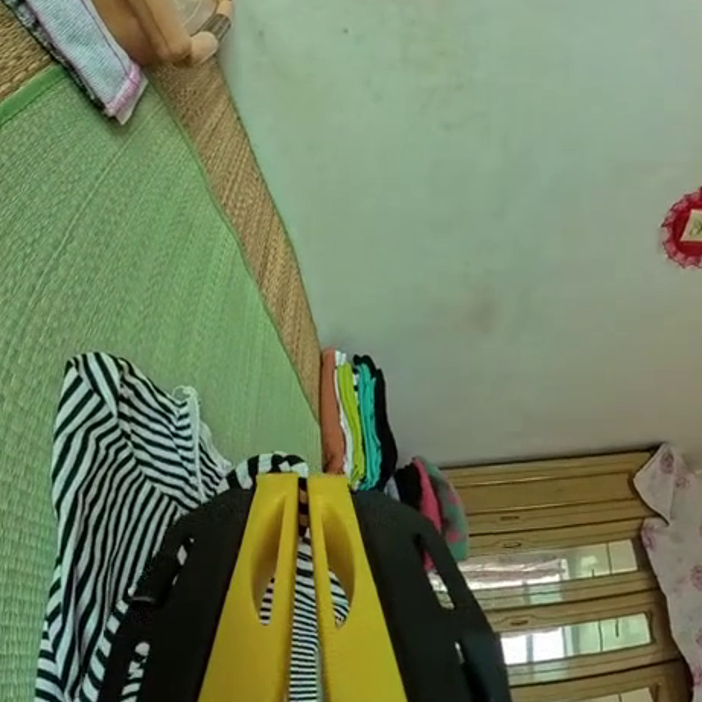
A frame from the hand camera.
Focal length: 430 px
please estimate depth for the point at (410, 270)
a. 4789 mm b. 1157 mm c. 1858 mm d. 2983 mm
b
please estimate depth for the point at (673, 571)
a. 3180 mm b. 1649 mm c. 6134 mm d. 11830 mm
b
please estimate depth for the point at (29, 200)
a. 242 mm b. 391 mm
a
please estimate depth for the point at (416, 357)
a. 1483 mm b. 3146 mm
a
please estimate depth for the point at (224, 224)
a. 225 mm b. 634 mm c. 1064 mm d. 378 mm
b
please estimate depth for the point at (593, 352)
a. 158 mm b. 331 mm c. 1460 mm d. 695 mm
c
